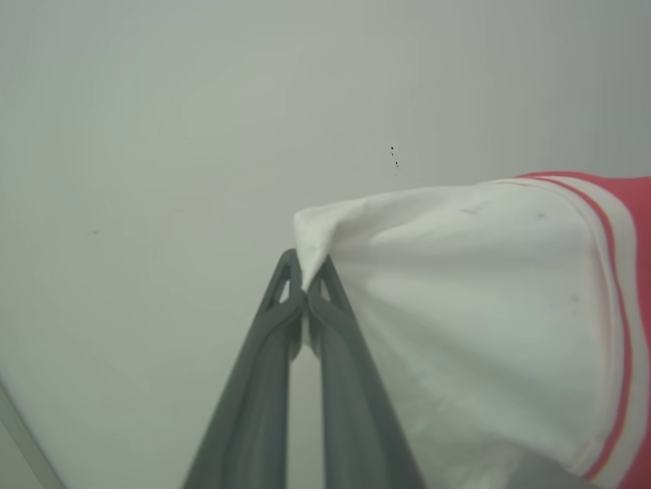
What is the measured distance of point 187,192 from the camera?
53.0cm

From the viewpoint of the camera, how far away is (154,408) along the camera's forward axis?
0.594 m

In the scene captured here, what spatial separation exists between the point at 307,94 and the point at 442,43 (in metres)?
0.232

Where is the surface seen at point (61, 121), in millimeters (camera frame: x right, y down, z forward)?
(-422, -197, 495)

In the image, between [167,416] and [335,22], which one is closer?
[335,22]

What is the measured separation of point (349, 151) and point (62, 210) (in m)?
0.477

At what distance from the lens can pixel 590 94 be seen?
21.14 inches

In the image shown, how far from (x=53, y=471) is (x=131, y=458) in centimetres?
14.0

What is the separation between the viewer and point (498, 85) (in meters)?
0.529

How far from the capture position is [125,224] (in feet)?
1.746

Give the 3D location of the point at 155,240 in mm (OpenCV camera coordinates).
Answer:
(-283, -8, 540)

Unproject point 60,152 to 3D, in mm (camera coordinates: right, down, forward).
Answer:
(-424, -147, 499)

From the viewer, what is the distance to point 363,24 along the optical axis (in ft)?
1.653

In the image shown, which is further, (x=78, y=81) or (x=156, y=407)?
(x=156, y=407)

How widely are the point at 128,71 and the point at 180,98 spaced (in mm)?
90

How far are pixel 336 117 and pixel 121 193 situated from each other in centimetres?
37.1

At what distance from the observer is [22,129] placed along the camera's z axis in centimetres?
44.9

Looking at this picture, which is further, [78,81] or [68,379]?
[68,379]

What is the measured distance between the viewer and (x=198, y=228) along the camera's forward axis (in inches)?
21.29

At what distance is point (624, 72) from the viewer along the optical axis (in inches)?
20.94

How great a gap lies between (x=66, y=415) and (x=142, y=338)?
0.224 m
